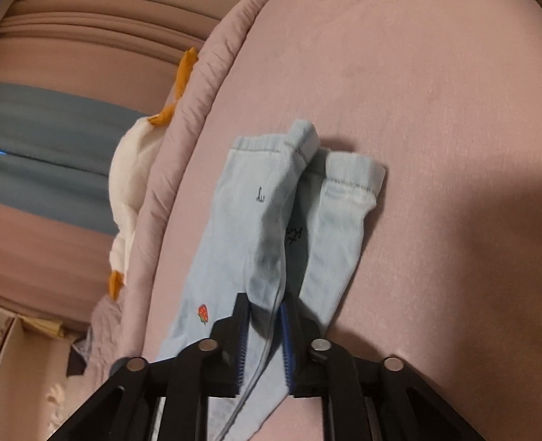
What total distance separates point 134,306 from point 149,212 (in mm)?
287

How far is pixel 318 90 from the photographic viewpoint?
0.143 m

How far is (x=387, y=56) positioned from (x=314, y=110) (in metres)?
0.061

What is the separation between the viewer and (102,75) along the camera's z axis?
2.889ft

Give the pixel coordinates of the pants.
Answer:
[263, 213]

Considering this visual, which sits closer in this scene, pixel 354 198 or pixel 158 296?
pixel 354 198

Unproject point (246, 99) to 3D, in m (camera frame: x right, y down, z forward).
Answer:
(-0.031, -0.156, 0.275)

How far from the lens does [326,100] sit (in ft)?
0.436

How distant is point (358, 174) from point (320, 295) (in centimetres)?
5.3

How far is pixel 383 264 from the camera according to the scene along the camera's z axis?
77mm

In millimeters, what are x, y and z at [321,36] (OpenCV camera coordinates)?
(44, -160, 156)

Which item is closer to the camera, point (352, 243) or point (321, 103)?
point (352, 243)

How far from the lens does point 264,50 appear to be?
0.279 metres

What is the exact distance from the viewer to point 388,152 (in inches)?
3.41

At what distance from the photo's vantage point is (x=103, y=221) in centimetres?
114.7

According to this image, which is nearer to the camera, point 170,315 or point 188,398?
point 188,398

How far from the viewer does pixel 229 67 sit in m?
0.461

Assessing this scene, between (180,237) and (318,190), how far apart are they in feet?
1.104
